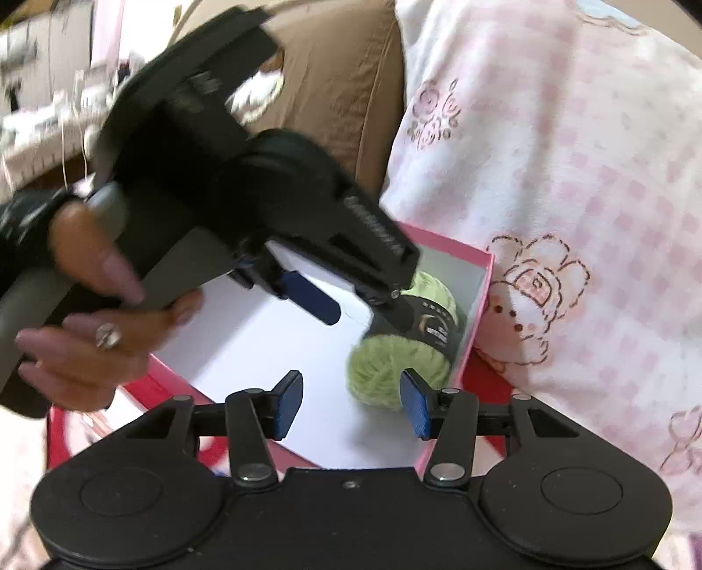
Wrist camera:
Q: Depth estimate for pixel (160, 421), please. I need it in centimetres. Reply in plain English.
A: Pixel (160, 421) appears at a camera distance of 7.4 cm.
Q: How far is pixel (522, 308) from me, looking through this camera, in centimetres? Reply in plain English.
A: The z-distance from the camera to pixel (522, 308) is 23.8 cm.
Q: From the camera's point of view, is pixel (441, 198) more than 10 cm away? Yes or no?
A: yes
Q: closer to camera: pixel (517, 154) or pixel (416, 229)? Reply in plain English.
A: Out of pixel (517, 154) and pixel (416, 229), closest to the camera is pixel (517, 154).
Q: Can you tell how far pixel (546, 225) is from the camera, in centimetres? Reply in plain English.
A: The z-distance from the camera to pixel (546, 225) is 21.4 cm.
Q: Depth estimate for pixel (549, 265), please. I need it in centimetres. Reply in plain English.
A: Seen from the camera, pixel (549, 265) lies at a depth of 21.9 cm.
